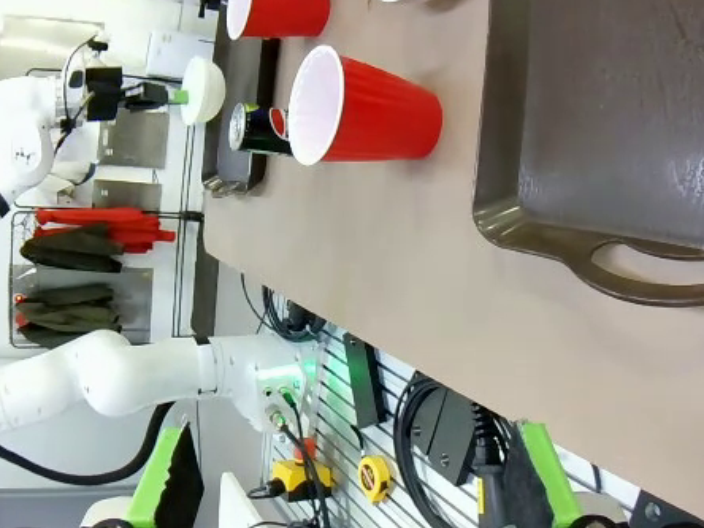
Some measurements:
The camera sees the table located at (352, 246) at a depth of 23.7 in.
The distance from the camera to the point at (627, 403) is 12.1 in.
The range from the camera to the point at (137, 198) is 154.2 in.
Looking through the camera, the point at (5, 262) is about 141.6 in away.
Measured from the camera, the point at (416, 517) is 28.5 in away.
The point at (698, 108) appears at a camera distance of 10.5 in.
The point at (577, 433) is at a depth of 13.4 in.
